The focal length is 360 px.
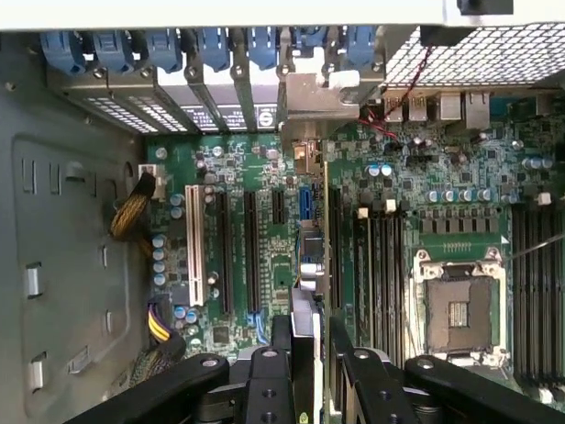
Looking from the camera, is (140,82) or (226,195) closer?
(140,82)

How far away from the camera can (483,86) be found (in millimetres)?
237

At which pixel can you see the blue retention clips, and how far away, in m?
(211, 46), 0.145 m

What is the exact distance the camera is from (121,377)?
0.225 metres

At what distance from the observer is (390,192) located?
0.885 feet

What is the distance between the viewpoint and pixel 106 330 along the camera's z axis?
208 millimetres

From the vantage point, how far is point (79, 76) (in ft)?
0.511

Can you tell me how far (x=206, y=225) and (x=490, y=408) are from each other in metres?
0.217

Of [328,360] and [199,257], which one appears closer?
[328,360]

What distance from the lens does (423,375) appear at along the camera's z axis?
9.5 centimetres

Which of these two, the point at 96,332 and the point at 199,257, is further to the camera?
the point at 199,257

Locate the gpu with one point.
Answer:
(307,253)

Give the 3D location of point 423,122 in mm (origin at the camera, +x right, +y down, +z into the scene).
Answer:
(103, -65, 265)

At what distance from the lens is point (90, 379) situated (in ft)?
0.614

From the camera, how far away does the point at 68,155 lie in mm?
176

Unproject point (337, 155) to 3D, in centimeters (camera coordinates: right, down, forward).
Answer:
(4.2, -4.2, 27.2)

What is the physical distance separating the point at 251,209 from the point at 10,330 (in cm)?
15.9

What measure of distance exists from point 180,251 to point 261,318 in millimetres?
79

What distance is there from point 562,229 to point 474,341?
0.362 feet

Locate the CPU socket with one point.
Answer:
(458, 308)
